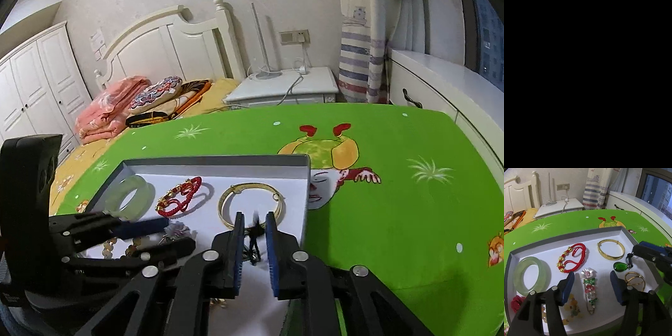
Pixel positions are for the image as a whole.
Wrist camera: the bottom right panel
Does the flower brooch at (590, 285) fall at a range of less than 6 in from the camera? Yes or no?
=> Yes.
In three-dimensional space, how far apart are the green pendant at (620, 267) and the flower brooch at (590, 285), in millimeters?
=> 66 mm.
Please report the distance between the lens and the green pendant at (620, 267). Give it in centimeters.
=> 13.8 cm.
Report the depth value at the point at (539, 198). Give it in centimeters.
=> 75.1 cm.
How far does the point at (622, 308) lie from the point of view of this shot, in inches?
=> 3.8 in.
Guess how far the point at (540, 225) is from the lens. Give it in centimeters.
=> 22.9 cm.
